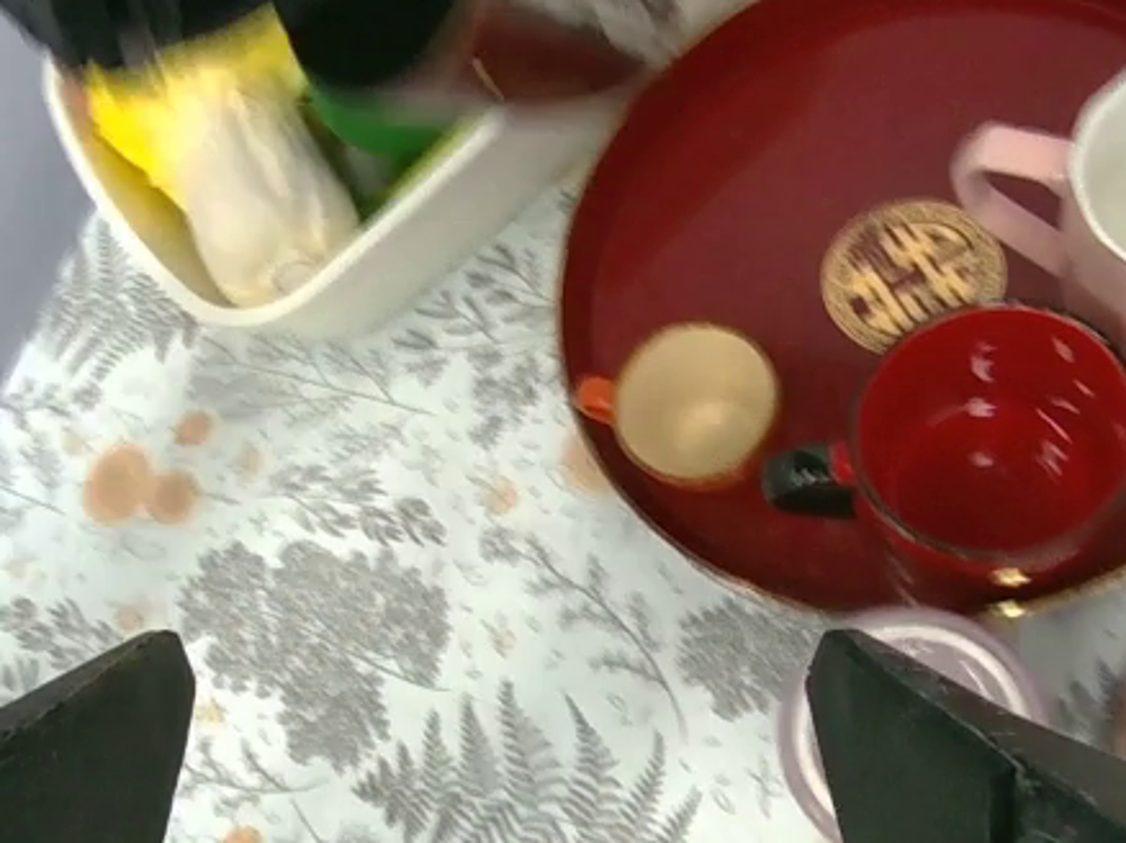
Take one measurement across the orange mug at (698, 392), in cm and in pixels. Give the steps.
Real size: about 6.5 cm
Edges: (632, 462), (749, 339)
Size in the image = sqrt((749 - 632)^2 + (462 - 339)^2) = 170 px
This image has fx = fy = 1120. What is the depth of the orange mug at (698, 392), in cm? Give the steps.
Distance = focal length * real size / size in the image = 1120 * 6.5 / 170 = 42.8 cm
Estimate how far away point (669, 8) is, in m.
0.274
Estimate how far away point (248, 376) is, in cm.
59.4
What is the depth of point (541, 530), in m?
0.505
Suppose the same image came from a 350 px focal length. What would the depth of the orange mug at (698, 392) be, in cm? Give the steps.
Distance = focal length * real size / size in the image = 350 * 6.5 / 170 = 13.4 cm
